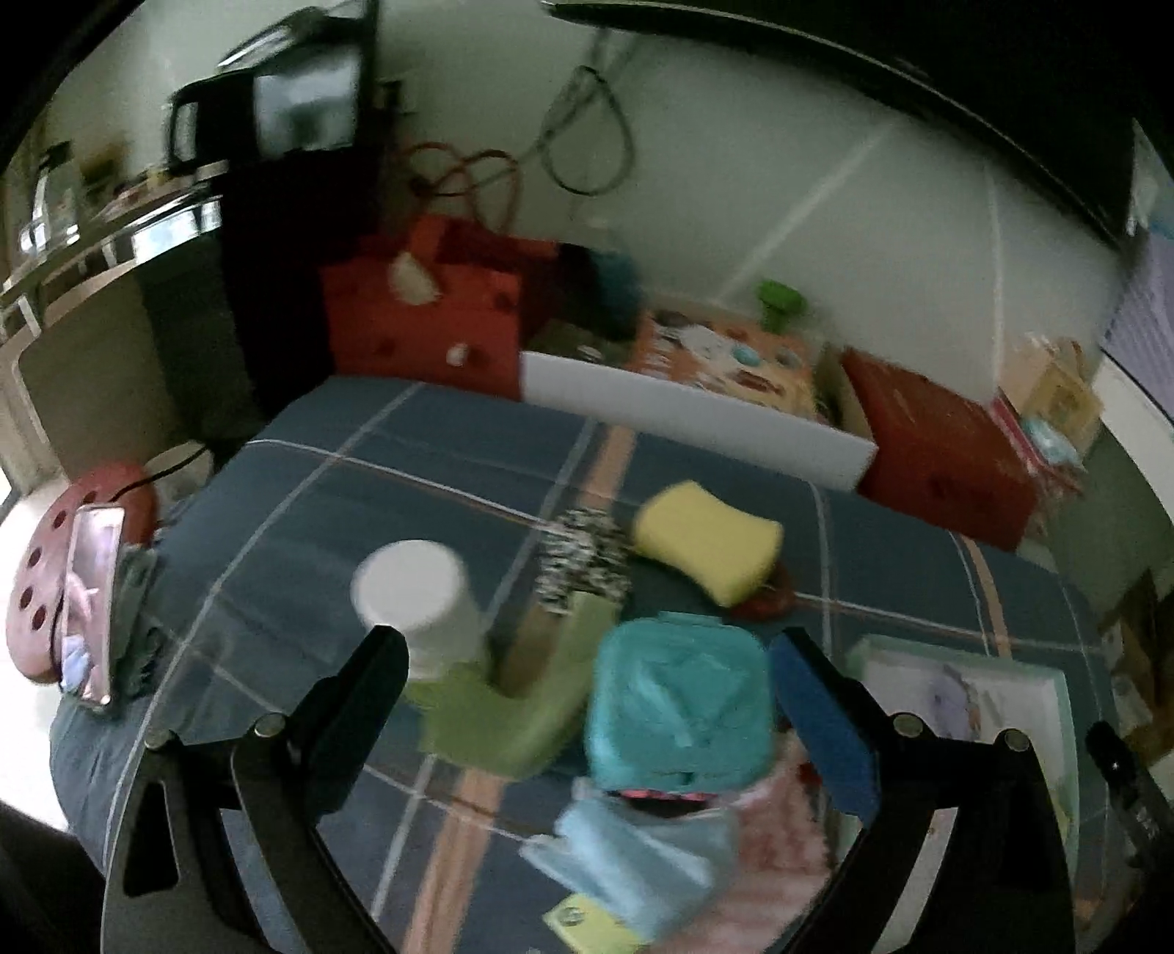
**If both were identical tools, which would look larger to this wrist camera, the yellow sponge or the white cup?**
the white cup

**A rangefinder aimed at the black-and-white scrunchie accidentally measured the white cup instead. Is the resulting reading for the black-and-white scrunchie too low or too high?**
too low

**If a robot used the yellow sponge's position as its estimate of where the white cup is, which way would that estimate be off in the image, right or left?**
right

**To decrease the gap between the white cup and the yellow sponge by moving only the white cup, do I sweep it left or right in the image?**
right

